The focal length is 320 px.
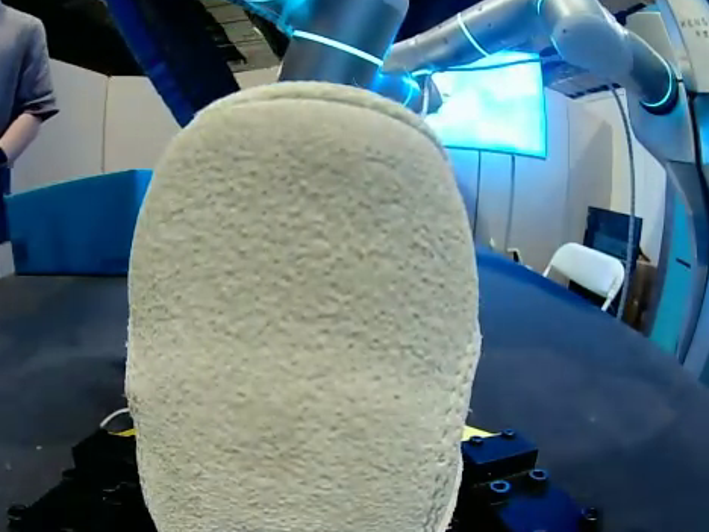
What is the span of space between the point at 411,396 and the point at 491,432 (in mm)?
137

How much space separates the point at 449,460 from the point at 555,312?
14.96 inches

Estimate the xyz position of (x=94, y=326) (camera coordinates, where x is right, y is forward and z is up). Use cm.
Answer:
(-22.2, 20.6, -4.8)

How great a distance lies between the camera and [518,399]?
172 mm

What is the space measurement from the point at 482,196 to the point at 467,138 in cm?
52.8

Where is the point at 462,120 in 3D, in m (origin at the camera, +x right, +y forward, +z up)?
(0.678, 1.732, 0.883)

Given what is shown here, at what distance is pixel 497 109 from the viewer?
1.590m

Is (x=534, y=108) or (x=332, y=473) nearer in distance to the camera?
(x=332, y=473)

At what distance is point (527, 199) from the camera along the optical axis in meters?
2.127

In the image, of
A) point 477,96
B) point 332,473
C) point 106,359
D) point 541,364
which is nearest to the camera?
point 332,473

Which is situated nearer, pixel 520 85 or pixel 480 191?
pixel 520 85

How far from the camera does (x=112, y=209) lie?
1.056 ft

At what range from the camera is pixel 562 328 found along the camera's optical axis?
0.967 ft

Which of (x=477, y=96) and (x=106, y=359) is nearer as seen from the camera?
(x=106, y=359)

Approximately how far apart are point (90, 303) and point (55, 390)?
0.166 metres

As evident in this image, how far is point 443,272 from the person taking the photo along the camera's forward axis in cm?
4.7

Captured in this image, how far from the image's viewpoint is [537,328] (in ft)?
0.944

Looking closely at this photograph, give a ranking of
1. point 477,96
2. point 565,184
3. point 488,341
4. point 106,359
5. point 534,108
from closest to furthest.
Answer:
1. point 106,359
2. point 488,341
3. point 534,108
4. point 477,96
5. point 565,184

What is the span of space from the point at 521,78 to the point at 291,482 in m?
2.072

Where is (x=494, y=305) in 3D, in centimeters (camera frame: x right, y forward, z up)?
(16.5, 34.7, -4.2)

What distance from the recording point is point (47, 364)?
139 mm

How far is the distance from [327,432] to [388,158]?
0.040m

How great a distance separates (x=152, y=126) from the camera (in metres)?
2.060
